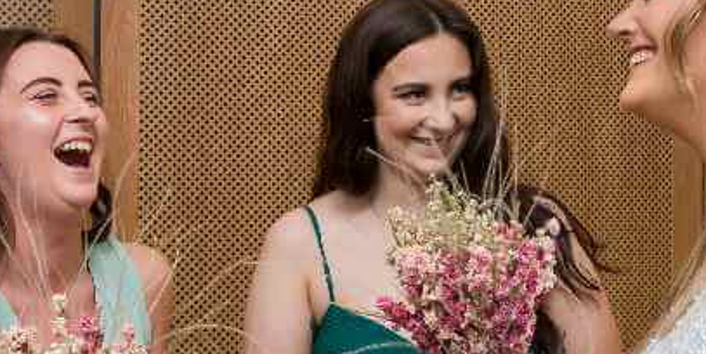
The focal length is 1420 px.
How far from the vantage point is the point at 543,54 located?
4547 millimetres

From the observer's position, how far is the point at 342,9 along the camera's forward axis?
4.24 metres

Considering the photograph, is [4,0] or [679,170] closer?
[4,0]

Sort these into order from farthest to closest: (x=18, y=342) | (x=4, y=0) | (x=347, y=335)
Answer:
(x=4, y=0) > (x=347, y=335) > (x=18, y=342)

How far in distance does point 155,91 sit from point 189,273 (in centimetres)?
53

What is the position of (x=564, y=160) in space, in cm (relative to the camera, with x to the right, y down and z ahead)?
(68, -5, 461)

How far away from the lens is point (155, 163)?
4.00 meters

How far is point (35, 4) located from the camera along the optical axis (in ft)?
12.8

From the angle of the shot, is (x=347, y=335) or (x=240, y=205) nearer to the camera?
(x=347, y=335)

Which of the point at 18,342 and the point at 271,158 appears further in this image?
the point at 271,158

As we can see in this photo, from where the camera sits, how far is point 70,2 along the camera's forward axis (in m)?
3.93

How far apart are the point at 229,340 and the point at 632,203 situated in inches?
58.5

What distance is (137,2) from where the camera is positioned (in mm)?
3980

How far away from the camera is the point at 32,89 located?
8.01ft

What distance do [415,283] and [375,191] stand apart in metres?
1.06

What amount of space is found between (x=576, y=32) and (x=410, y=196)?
6.35 ft

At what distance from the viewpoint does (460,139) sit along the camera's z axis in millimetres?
2846

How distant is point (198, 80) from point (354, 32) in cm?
124

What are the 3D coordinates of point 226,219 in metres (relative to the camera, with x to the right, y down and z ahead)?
(-0.37, 0.12, 4.08)

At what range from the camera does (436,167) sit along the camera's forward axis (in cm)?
276

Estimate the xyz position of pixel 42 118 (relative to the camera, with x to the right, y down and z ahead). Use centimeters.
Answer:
(-53, -10, 242)

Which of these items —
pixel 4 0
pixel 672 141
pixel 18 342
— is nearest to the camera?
pixel 18 342

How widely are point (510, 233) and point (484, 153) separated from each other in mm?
1030
